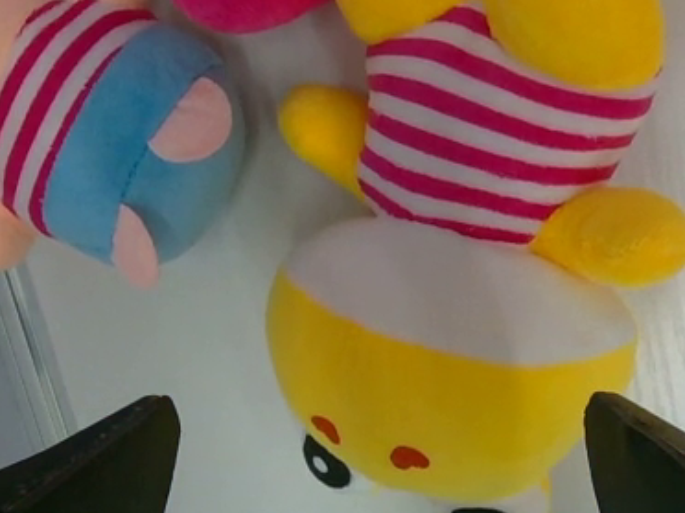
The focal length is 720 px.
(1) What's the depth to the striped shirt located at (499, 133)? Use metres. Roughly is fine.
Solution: Somewhere near 0.20m.
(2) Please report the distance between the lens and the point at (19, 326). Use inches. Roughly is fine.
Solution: About 15in.
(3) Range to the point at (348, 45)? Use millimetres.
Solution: It's about 274mm away.
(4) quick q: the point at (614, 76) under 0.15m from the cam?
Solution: no
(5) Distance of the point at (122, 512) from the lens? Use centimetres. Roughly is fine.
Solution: The point at (122, 512) sits about 12cm away.
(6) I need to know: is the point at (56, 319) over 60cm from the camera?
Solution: no
